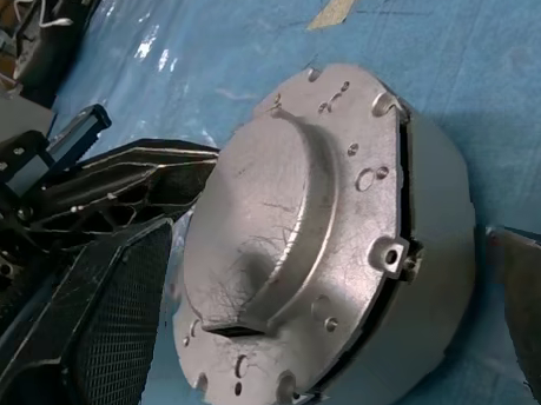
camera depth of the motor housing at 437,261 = 9 centimetres.
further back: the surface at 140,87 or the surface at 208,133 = The surface at 140,87.
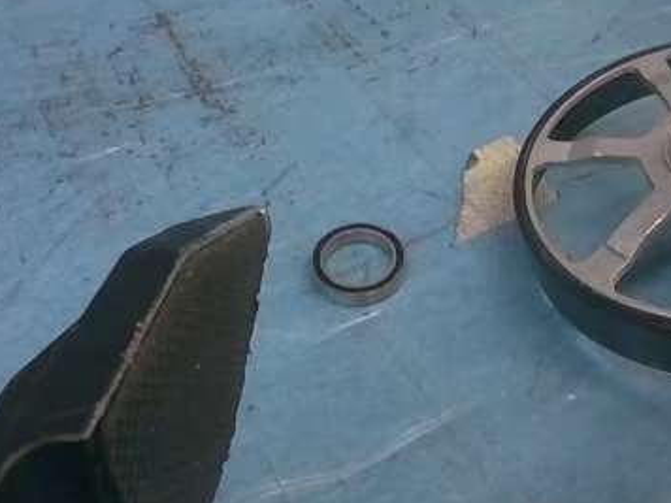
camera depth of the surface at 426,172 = 18 centimetres.
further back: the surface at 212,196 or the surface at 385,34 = The surface at 385,34.
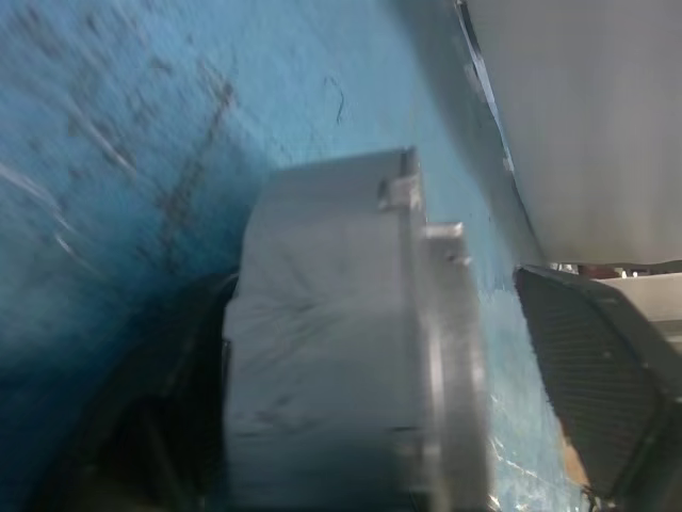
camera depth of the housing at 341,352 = 6 centimetres.
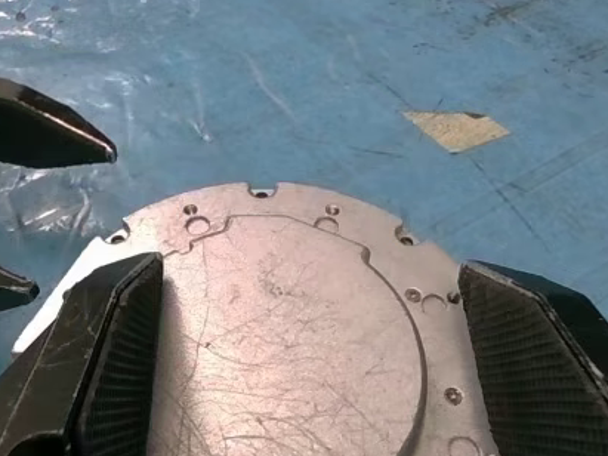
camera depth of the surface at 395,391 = 9 centimetres.
